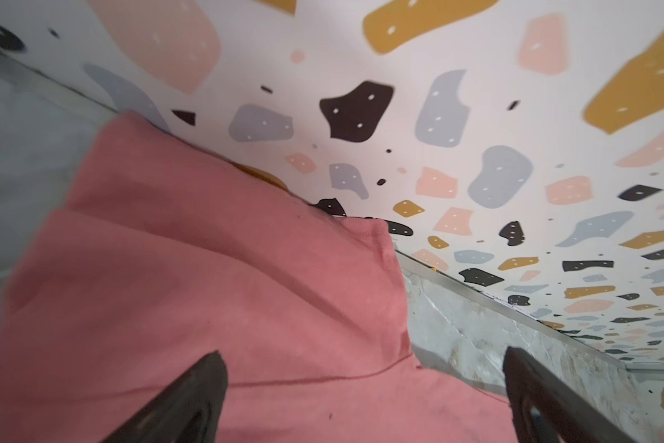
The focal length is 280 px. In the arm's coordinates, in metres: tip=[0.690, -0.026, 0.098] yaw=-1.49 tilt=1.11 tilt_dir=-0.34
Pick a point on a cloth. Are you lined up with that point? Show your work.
Cloth: at (182, 262)
Spot straight below the gripper: (268, 371)
Error right in the picture: about -0.051 m
Error up in the picture: about 0.043 m
Picture right, in the arm's axes = (cos(yaw), sin(yaw)) = (cos(-1.49), sin(-1.49)) = (0.081, -0.997)
Picture up, in the arm's axes = (-sin(yaw), cos(yaw)) = (0.997, 0.081)
Move = error right * picture right + error up * picture up = -0.051 * (0.081, -0.997) + 0.043 * (0.997, 0.081) = (0.039, 0.054) m
New position = tip + move = (0.690, -0.026) + (0.039, 0.054) = (0.729, 0.028) m
Length of the move = sqrt(0.039^2 + 0.054^2) = 0.067 m
Lined up (within 0.02 m)? 0.067 >= 0.02, so no
